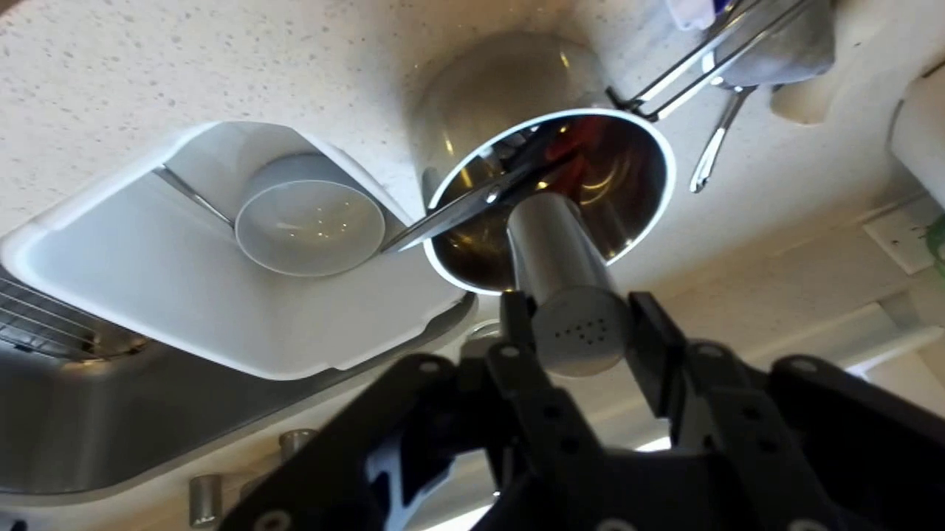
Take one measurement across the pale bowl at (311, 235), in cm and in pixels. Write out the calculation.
Physical span ≈ 17.5 cm
Opposite edges: (253, 177), (355, 266)
Span in pixels = √((355 − 253)² + (266 − 177)²) = 135 px
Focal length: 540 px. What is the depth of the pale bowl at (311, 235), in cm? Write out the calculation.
Distance = focal length × physical span / span in pixels = 540 × 17.5 / 135 = 70.0 cm
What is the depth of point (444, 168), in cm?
31.7
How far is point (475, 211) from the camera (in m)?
0.358
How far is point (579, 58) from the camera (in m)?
0.359
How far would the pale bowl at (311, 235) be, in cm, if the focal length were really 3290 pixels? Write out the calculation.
Distance = focal length × physical span / span in pixels = 3290 × 17.5 / 135 = 426.5 cm
